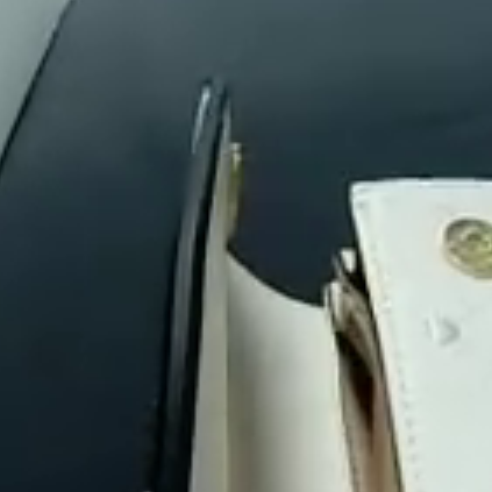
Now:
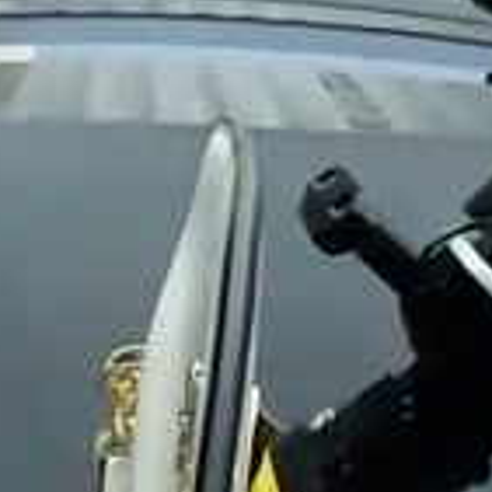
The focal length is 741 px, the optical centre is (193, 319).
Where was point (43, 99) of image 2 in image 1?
out of view
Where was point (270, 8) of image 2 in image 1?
out of view
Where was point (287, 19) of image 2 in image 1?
out of view
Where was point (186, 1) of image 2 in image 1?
out of view
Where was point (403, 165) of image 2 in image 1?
out of view
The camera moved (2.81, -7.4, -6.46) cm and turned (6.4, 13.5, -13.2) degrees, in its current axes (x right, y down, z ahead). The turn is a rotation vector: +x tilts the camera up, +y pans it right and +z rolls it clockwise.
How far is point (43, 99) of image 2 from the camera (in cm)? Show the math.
Same point in image 1: out of view, so can't triangulate
Depth ~ 82.4 cm
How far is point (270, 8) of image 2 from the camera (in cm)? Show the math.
Same point in image 1: out of view, so can't triangulate
Depth ~ 123.2 cm
